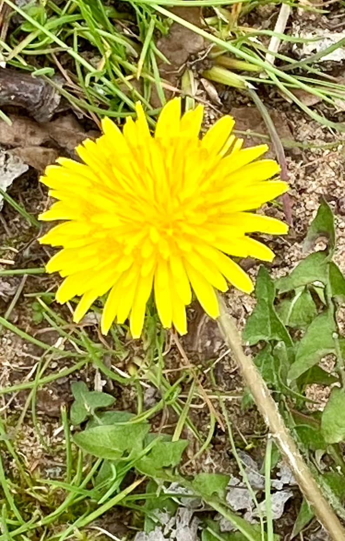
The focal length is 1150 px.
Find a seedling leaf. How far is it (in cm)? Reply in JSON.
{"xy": [265, 314], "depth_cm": 20.4}
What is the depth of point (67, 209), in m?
0.197
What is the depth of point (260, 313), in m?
0.204
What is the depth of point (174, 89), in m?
0.229
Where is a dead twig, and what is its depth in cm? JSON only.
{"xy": [278, 30], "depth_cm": 23.4}
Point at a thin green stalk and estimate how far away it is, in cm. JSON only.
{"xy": [67, 443], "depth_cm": 22.6}
